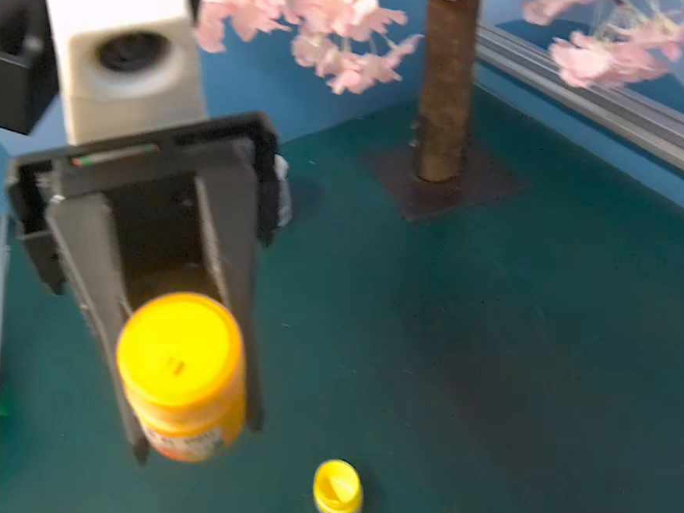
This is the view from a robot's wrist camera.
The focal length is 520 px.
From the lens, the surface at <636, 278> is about 571 mm away.
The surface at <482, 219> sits 642 mm from the camera.
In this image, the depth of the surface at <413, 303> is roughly 553 mm.
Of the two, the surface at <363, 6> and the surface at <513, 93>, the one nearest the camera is the surface at <363, 6>.
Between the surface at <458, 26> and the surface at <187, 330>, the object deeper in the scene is the surface at <458, 26>.
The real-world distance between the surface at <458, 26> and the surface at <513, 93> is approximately 255 mm.
